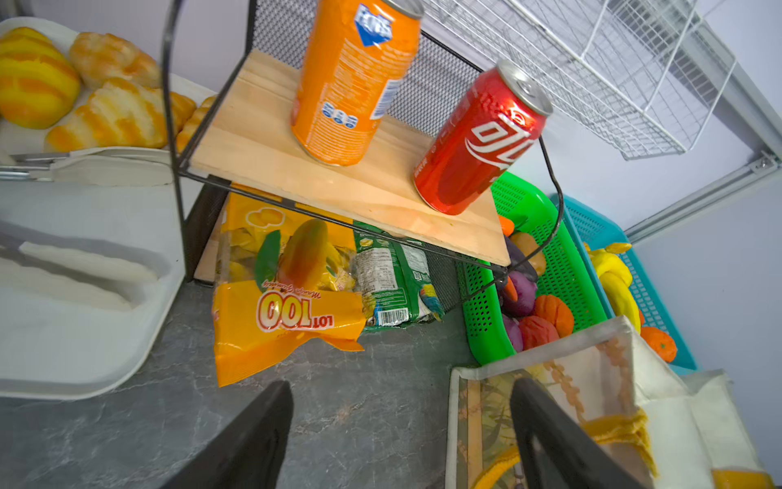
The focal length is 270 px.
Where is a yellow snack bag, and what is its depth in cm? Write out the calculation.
Location: (286, 299)
Edges: (215, 290), (355, 282)
Apparent size = √((355 - 215)² + (290 - 282)²) = 140 px
Actual size ≈ 13.0 cm
Distance from the camera = focal length × actual size / apparent size = 270 × 13.0 / 140 = 25.1 cm
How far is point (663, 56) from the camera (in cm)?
38.7
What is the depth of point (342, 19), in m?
0.152
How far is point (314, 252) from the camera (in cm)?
28.5
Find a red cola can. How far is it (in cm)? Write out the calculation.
Location: (495, 123)
Edges: (449, 117), (510, 165)
Apparent size = √((510 - 449)² + (165 - 117)²) = 78 px
Actual size ≈ 6.0 cm
Distance from the camera = focal length × actual size / apparent size = 270 × 6.0 / 78 = 20.8 cm
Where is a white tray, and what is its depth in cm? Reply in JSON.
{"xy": [71, 349], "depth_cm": 22.1}
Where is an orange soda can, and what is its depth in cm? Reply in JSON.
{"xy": [362, 48], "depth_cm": 15.7}
